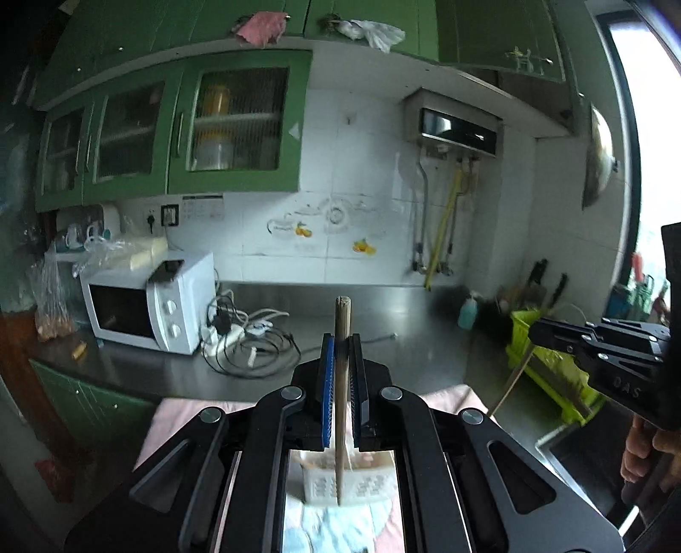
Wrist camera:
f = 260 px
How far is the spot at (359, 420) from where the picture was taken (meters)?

Estimated at 0.069 m.

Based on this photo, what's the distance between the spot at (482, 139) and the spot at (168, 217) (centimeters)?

~123.9 cm

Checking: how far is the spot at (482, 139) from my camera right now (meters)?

Looks like 0.782 m.

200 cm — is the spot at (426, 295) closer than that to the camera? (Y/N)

Y

